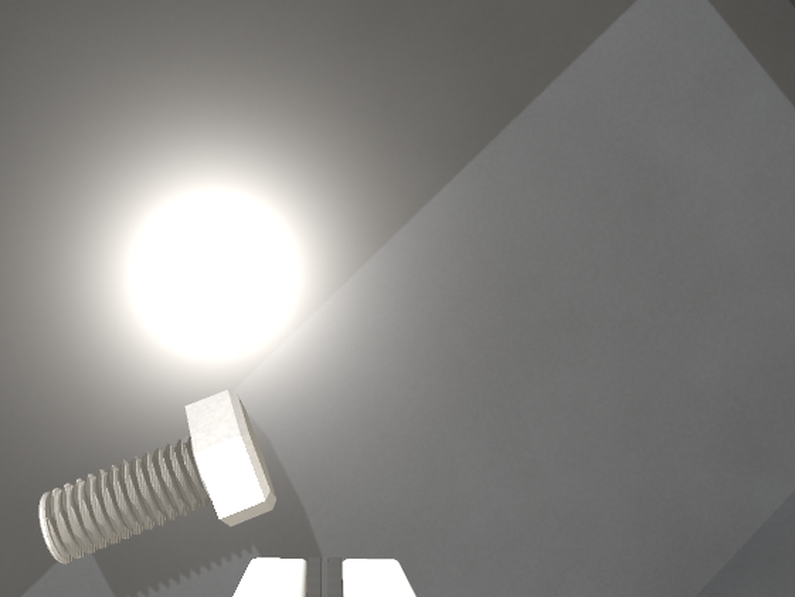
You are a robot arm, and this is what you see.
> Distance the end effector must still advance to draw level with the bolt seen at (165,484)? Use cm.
2.0 centimetres or so.
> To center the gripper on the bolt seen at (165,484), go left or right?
Left for the bolt seen at (165,484).
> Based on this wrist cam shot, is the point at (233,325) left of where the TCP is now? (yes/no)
Yes.
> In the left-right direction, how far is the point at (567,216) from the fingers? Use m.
About 0.046 metres to the right.
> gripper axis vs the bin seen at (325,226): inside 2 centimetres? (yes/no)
No.
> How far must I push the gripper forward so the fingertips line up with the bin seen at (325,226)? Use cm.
Looks like 4.3 centimetres.
